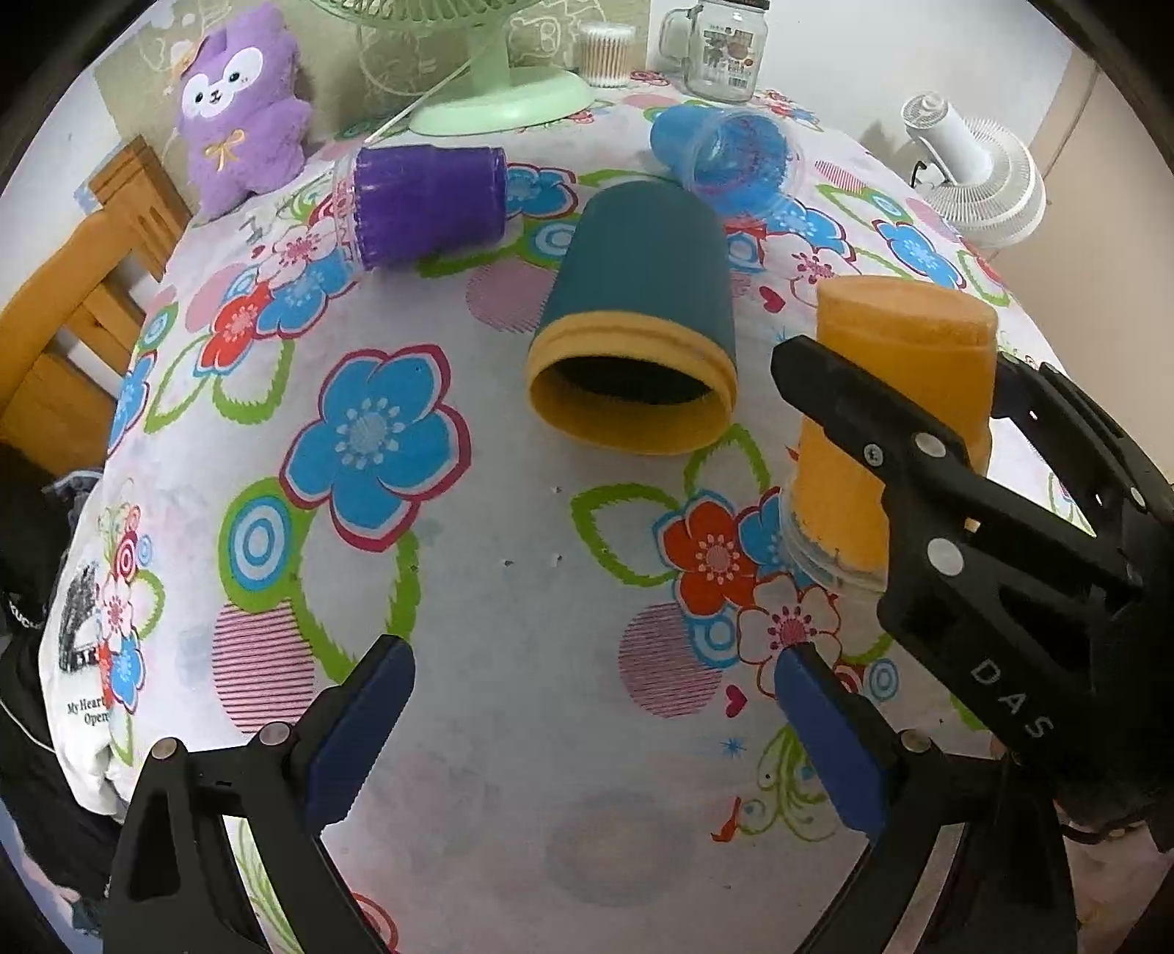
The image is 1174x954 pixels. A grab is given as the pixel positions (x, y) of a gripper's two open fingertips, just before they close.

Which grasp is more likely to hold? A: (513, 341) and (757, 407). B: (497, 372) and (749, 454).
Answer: A

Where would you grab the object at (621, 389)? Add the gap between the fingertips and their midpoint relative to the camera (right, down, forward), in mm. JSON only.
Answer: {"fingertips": [[536, 289], [751, 322]], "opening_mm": 84, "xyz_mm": [20, -80, 158]}

